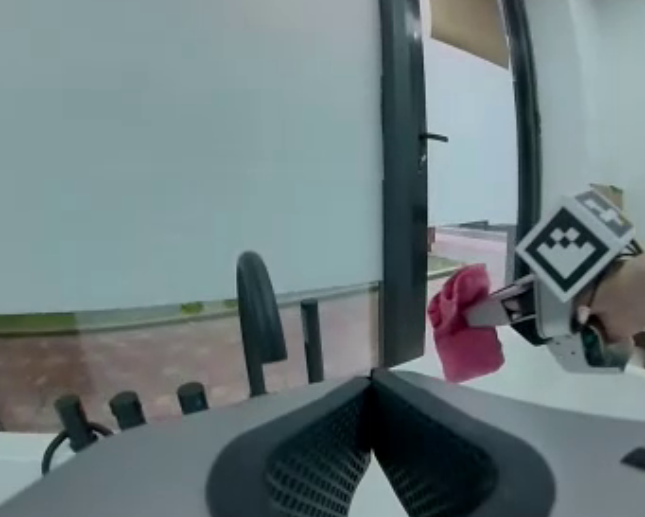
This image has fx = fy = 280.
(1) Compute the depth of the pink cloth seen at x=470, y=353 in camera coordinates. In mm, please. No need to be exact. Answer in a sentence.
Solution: The distance between the camera and the pink cloth seen at x=470, y=353 comes out to 306 mm.
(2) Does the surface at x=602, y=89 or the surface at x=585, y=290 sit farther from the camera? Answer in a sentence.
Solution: Of the pair the surface at x=602, y=89 and the surface at x=585, y=290, the one farther out is the surface at x=602, y=89.
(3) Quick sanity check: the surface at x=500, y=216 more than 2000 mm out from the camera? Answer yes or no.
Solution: No
